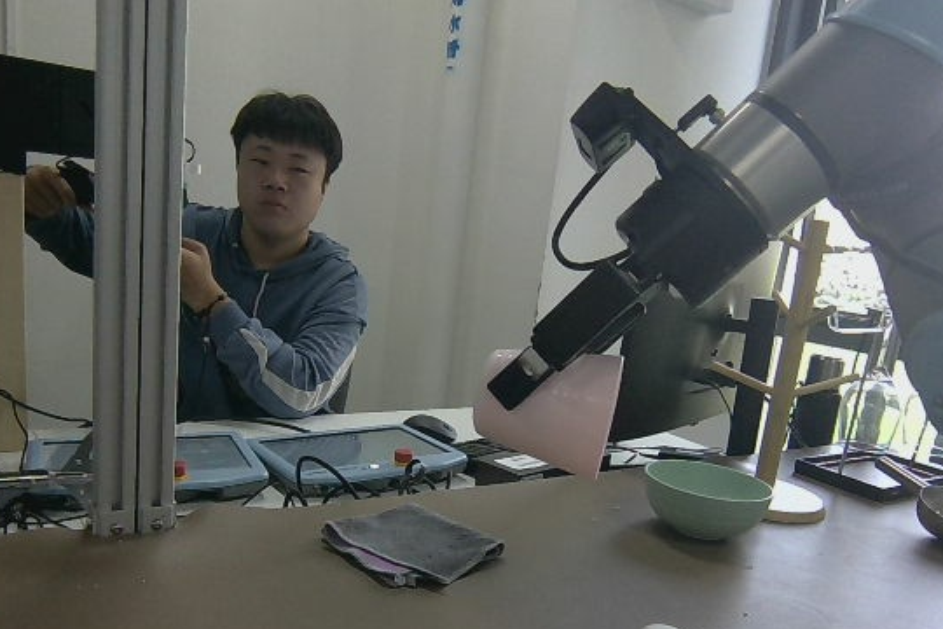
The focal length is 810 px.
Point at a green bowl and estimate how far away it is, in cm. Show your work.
Pixel: (709, 502)
Edges: (646, 489), (764, 513)
Size in the image = √((764 − 646)² + (513 − 489)²) = 120 px
Actual size ≈ 11.8 cm
Distance from the camera = focal length × actual size / size in the image = 810 × 11.8 / 120 = 79.7 cm
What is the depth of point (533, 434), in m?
0.49
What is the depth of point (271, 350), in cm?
132.1
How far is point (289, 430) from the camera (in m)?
1.41
